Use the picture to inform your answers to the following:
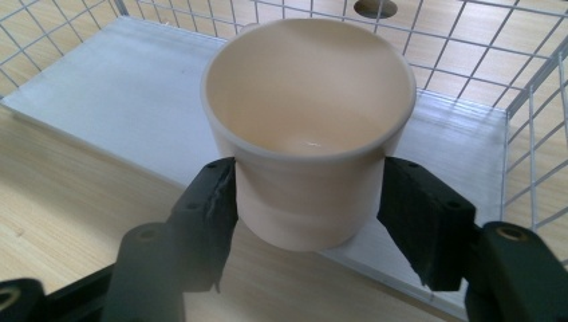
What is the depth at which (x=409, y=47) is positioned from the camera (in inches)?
11.55

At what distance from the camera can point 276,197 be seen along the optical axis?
104mm

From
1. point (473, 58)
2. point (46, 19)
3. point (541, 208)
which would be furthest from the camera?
point (46, 19)

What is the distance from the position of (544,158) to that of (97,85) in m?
0.37

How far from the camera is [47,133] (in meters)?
0.25

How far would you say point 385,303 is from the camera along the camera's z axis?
0.16m

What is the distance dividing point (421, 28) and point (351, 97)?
21.0cm

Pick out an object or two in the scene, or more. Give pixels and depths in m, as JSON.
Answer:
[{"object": "beige cup", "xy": [308, 133], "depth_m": 0.195}, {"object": "white board floor", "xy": [99, 87], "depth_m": 0.259}]

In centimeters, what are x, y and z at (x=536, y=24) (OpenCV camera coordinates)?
(26.9, -14.5, 30.7)

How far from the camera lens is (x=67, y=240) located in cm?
19.2

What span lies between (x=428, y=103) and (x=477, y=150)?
5.1cm

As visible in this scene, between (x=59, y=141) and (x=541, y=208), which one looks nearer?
(x=541, y=208)

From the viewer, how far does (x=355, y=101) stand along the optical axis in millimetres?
168

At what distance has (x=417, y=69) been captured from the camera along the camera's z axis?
0.892 ft

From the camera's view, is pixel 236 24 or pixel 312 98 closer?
pixel 312 98

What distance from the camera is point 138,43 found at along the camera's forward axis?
0.30m

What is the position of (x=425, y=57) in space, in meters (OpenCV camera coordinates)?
(0.140, -0.102, 0.283)

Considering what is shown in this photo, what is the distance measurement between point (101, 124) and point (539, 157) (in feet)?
1.10
